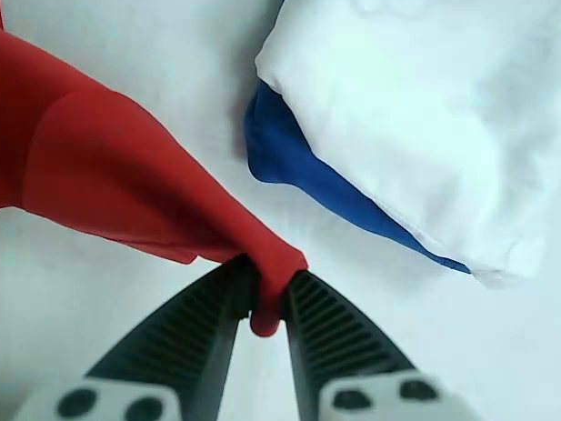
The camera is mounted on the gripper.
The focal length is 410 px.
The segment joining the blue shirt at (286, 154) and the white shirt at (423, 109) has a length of 65 mm.
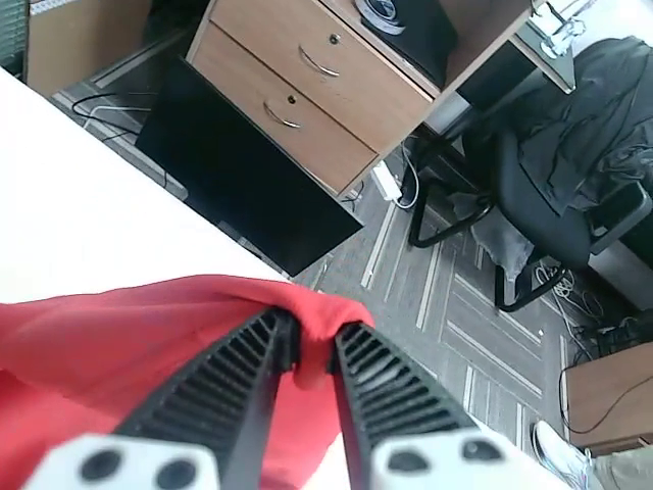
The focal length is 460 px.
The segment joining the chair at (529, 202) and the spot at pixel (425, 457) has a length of 1458 mm.
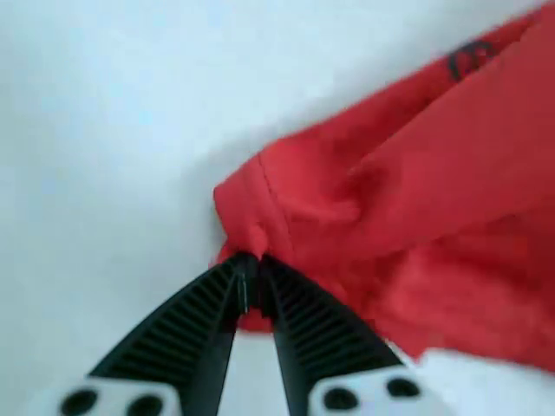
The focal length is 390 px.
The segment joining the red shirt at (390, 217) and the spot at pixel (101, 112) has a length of 112 mm.
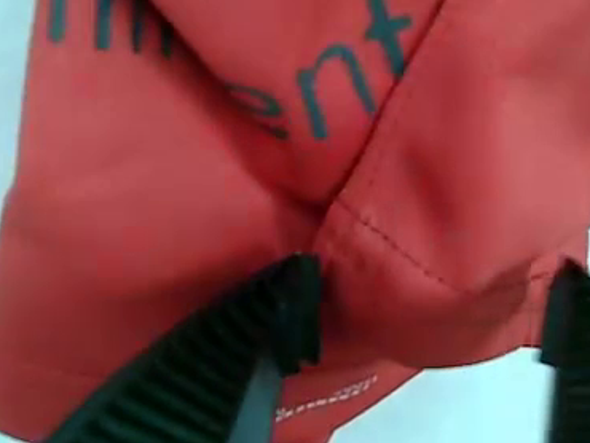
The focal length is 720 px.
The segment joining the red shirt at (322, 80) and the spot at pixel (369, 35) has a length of 10 mm.
